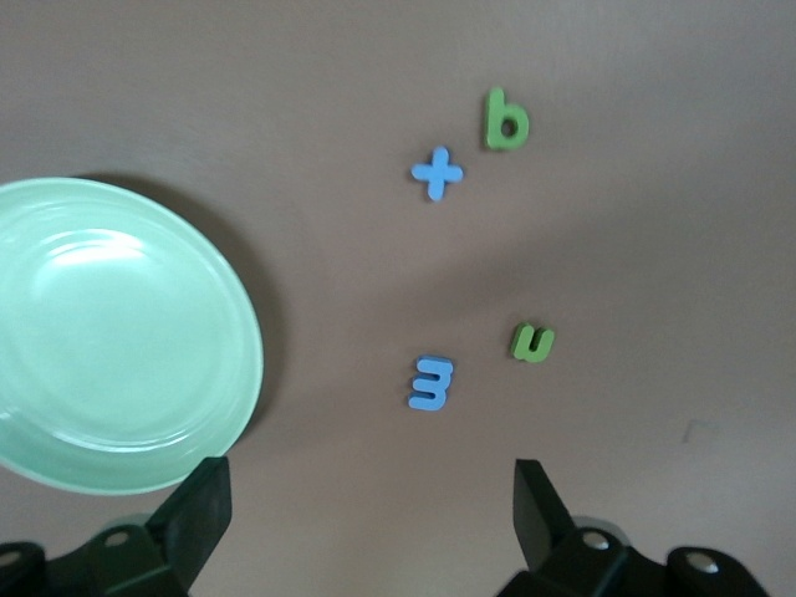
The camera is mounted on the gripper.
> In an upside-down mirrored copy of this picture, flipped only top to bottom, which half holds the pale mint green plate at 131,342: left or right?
Left
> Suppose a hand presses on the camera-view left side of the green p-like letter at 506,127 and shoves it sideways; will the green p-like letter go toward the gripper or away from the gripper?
Away from the gripper
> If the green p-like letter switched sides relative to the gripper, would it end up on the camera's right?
No
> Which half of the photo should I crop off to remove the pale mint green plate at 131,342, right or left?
Left
